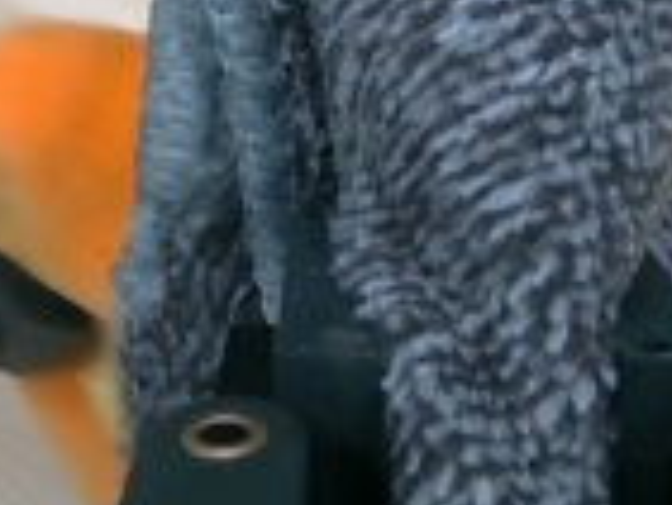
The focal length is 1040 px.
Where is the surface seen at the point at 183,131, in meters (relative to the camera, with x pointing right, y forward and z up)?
(-0.014, 0.098, 0.012)

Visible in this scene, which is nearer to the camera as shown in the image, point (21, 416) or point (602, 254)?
point (602, 254)

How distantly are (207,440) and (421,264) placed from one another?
21mm

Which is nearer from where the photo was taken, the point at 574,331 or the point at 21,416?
the point at 574,331

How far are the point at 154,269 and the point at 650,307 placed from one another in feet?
0.154

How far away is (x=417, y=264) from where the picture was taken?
81mm

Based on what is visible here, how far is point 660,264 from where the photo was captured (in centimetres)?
9.0

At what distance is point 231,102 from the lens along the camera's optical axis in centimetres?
9.3

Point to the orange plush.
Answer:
(45, 154)

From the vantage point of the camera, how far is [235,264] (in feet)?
0.327

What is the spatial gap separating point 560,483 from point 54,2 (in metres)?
0.218

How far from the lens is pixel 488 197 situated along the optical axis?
0.077 m

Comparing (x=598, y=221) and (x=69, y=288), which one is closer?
(x=598, y=221)

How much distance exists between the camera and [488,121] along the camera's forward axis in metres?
0.077

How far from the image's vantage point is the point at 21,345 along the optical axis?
0.465ft

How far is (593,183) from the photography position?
0.077 m

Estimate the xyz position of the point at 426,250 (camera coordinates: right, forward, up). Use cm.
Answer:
(0.7, 8.0, 0.0)

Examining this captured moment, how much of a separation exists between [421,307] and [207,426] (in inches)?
0.72
